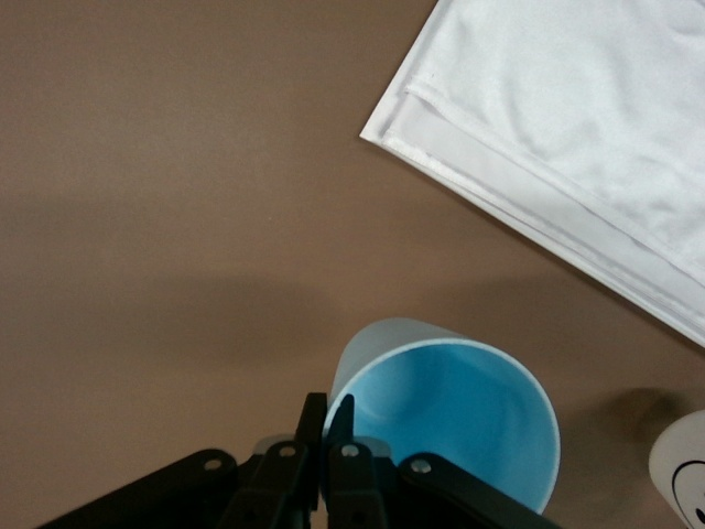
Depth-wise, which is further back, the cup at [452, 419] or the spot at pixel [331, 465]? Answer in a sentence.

I think the cup at [452, 419].

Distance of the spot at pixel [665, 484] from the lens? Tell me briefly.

Roughly 28.2 cm.

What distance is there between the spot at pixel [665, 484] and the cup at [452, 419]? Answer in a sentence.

I get 19.2 cm.

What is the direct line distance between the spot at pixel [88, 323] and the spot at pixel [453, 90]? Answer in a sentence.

It's about 32.8 cm.

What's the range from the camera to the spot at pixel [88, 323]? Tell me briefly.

33.6 cm or so.

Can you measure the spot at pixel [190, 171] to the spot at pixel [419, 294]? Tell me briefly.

About 19.4 cm apart.

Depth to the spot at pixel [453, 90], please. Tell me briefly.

Somewhere near 29.5 cm.

